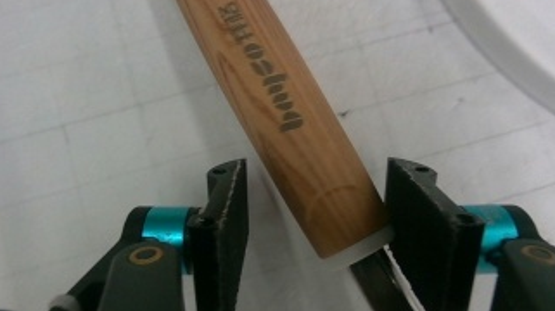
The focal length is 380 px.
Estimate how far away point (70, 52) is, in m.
0.114
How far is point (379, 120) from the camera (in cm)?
11.6
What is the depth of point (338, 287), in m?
0.111
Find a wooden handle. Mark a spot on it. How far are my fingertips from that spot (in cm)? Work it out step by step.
Where the fingertips would meet: pixel (307, 195), depth ~ 11.2 cm
Wooden handle: pixel (306, 152), depth ~ 8.8 cm
Forward = object depth - fingertip depth = 8.8 - 11.2 = -2.4 cm
Right of the fingertips ~ -0.2 cm
Down from the fingertips ~ -1.1 cm
Total distance = sqrt(forward**2 + right**2 + down**2) = sqrt((-2.4)**2 + (-0.2)**2 + (-1.1)**2) = 2.6 cm
